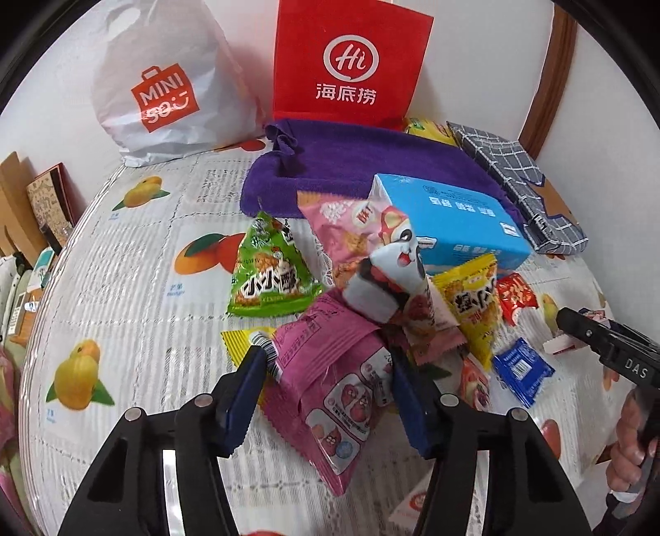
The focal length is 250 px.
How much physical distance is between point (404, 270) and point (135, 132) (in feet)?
1.348

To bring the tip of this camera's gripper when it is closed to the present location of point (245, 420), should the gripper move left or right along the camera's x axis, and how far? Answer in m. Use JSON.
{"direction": "left", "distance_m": 0.028}

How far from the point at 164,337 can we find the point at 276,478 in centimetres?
12.4

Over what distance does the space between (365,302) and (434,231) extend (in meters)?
0.099

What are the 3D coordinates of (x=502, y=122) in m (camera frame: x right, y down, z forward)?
(0.484, -0.450, 0.454)

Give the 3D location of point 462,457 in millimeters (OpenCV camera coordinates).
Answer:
(35, 44, 47)

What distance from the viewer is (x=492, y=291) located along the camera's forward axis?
0.155m

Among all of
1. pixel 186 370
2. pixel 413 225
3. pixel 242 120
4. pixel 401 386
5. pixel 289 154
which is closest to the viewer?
pixel 401 386

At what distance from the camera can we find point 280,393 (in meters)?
0.103

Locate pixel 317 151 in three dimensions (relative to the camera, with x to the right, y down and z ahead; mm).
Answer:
(-12, -202, 340)

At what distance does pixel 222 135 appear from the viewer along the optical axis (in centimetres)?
31.3

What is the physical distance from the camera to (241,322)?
0.569 feet

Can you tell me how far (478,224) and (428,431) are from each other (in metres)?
0.189

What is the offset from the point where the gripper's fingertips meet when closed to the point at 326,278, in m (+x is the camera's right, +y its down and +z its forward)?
(0.001, -0.041, 0.073)

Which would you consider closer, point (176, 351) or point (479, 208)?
point (176, 351)

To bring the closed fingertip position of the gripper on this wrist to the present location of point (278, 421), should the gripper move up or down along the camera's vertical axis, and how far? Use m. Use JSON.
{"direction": "down", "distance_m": 0.029}

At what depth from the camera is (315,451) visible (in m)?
0.093

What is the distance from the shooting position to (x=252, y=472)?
114 mm

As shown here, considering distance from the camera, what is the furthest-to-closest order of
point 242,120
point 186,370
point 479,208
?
point 242,120, point 479,208, point 186,370

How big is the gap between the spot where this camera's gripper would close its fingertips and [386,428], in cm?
6.6

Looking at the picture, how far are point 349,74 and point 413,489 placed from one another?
482 millimetres

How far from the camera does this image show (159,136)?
10.40 inches

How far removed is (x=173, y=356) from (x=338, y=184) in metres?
0.203

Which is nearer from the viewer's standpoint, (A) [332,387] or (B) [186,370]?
(A) [332,387]

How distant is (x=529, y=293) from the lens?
0.635 ft

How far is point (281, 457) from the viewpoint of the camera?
12.2cm

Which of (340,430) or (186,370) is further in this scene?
(186,370)
